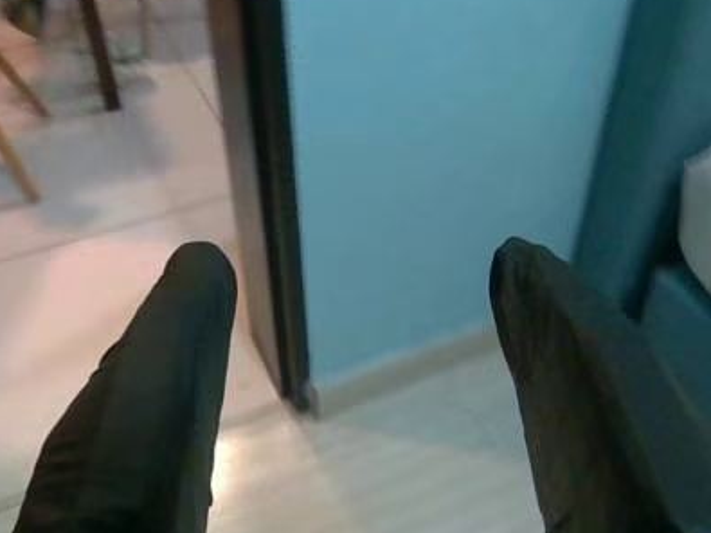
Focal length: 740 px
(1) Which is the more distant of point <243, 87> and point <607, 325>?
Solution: The more distant is point <243, 87>.
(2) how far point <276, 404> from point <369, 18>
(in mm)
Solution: 615 millimetres
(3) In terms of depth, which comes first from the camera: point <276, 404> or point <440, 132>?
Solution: It looks like point <440, 132> is nearer.
